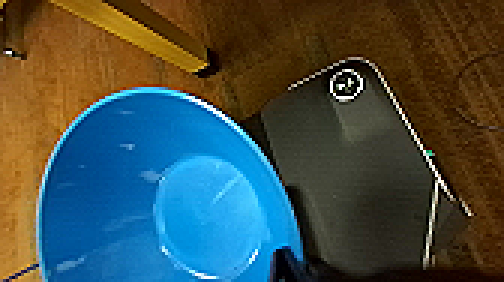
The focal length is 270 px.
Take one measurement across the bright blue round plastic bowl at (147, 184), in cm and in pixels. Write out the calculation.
True size ≈ 15.1 cm
Edges: (43, 184), (280, 184)
Size in pixels = 280 − 43 = 237 px
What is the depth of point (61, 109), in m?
1.451
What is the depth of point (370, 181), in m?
0.416
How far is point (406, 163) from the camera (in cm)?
39.4
